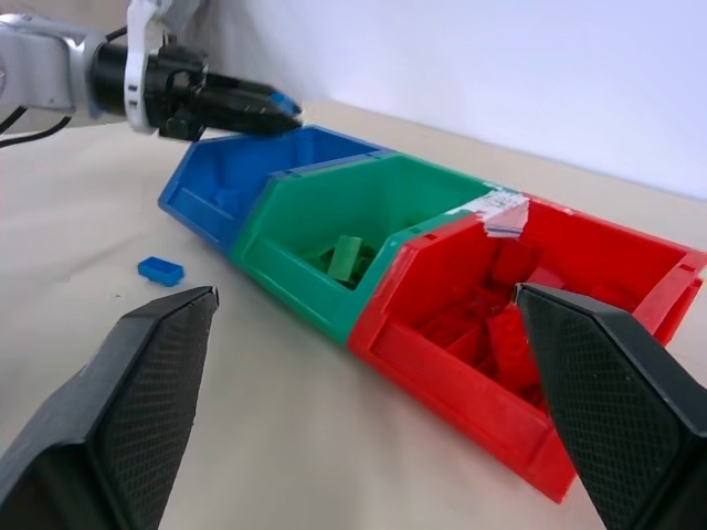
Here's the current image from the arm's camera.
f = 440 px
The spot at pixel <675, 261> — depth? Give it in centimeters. I'd say 25.6 centimeters.
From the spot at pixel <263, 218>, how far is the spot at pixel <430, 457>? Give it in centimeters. Roughly 18.3 centimeters in a straight line.
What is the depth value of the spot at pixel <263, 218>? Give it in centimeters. That's 30.2 centimeters.
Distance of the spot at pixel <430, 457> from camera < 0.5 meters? yes
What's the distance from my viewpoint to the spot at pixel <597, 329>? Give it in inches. Approximately 2.8 inches.
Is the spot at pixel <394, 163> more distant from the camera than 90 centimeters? no
